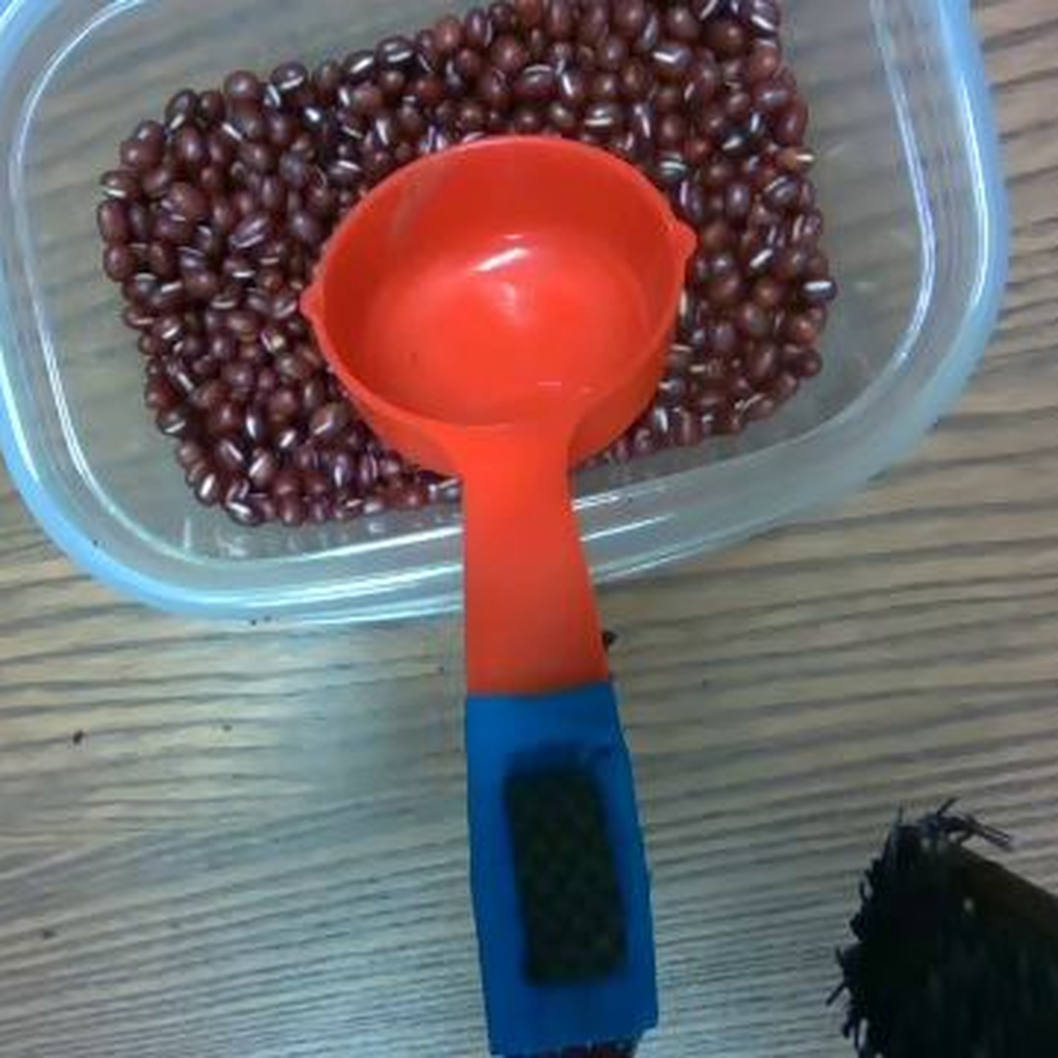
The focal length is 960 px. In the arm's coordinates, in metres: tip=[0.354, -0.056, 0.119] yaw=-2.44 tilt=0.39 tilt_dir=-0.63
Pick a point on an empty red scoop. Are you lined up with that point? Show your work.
Empty red scoop: at (501, 318)
Going straight down, the gripper lands at: (440, 755)
Error right in the image: about 0.007 m
Error up in the image: about 0.070 m
Image right, in the arm's axes = (cos(yaw), sin(yaw)) = (cos(-2.44), sin(-2.44)) = (-0.764, -0.645)
Image up, in the arm's axes = (-sin(yaw), cos(yaw)) = (0.645, -0.764)
Move = error right * image right + error up * image up = 0.007 * (-0.764, -0.645) + 0.070 * (0.645, -0.764) = (0.040, -0.058) m
Goal = tip + move = (0.354, -0.056) + (0.040, -0.058) = (0.394, -0.114) m
Length of the move = sqrt(0.040^2 + (-0.058)^2) = 0.070 m
Lined up (within 0.02 m)? 0.070 >= 0.02, so no
